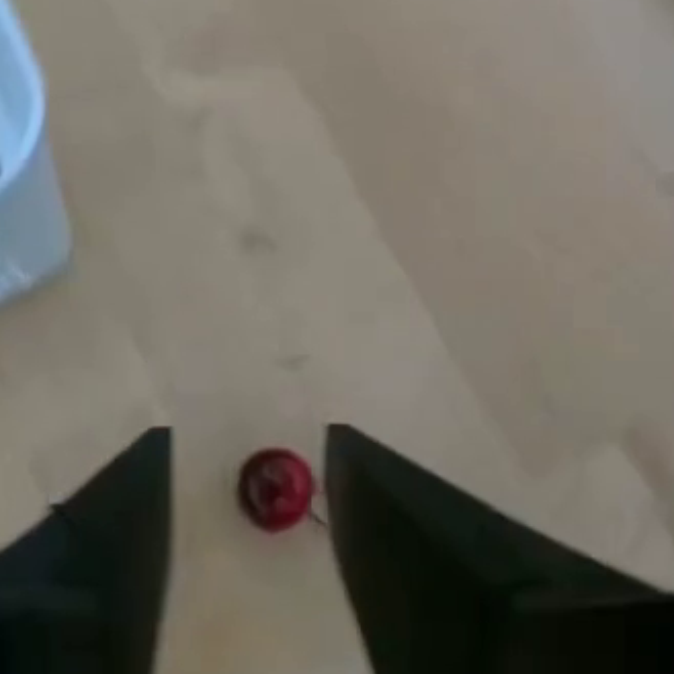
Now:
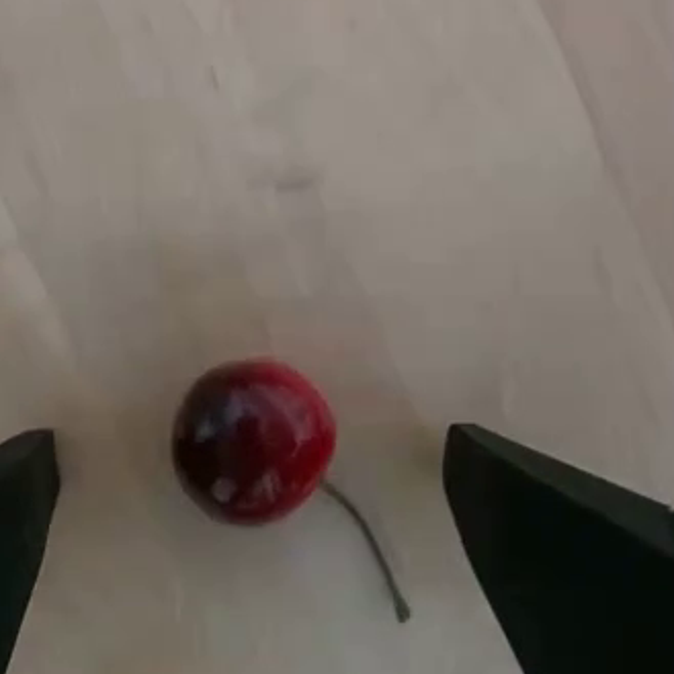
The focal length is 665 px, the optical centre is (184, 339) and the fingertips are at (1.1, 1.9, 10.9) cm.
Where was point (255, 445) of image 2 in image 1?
[276, 487]
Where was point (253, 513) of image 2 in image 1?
[276, 521]
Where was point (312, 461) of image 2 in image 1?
[303, 495]
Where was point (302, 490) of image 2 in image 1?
[300, 511]
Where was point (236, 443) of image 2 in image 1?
[266, 487]
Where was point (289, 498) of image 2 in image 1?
[294, 515]
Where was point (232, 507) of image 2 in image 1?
[266, 520]
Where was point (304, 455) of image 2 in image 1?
[299, 492]
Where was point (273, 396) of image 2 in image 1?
[284, 463]
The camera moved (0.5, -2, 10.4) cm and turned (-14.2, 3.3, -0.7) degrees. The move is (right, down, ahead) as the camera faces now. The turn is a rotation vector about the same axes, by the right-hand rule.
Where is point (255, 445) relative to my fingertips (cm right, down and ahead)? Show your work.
Same point in image 1: (276, 487)
Lens distortion: small
With the camera's turn undone = (276, 487) rotated by (14.2, -3.3, 0.7) degrees = (235, 320)
Shift in y = 320 − 445 = -125 px
Pixels from centre = 320 − 339 = -19 px
Depth = (focal length × move down − pixels from centre × move ahead) ÷ shift = (665 × (-2) − (-19) × 10.4) ÷ (-125) = (-1330 − (-197.6)) ÷ (-125) = -1132.4 ÷ (-125) = 9.1 cm
Right of the camera = (x − centre x) × depth ÷ focal length = (255 − 184) × 9.1 ÷ 665 = 1.0 cm
Down from the camera = (y − centre y) × depth ÷ focal length = (445 − 339) × 9.1 ÷ 665 = 1.5 cm
Offset = (right, down, depth) − fingertips = (1.0, 1.5, 9.1) − (1.1, 1.9, 10.9) = (-0.1, -0.4, -1.8) cm
Would closing now pinch that exact spot? maybe
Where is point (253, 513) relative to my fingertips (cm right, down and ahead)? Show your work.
Same point in image 1: (276, 521)
Lens distortion: small
With the camera's turn undone = (276, 521) rotated by (14.2, -3.3, 0.7) degrees = (233, 352)
Shift in y = 352 − 513 = -161 px
Pixels from centre = 352 − 339 = 13 px
Depth = (focal length × move down − pixels from centre × move ahead) ÷ shift = (665 × (-2) − 13 × 10.4) ÷ (-161) = (-1330 − 135.2) ÷ (-161) = -1465.2 ÷ (-161) = 9.1 cm
Right of the camera = (x − centre x) × depth ÷ focal length = (253 − 184) × 9.1 ÷ 665 = 0.9 cm
Down from the camera = (y − centre y) × depth ÷ focal length = (513 − 339) × 9.1 ÷ 665 = 2.4 cm
Offset = (right, down, depth) − fingertips = (0.9, 2.4, 9.1) − (1.1, 1.9, 10.9) = (-0.2, 0.5, -1.8) cm
Would closing now pinch that exact spot? yes
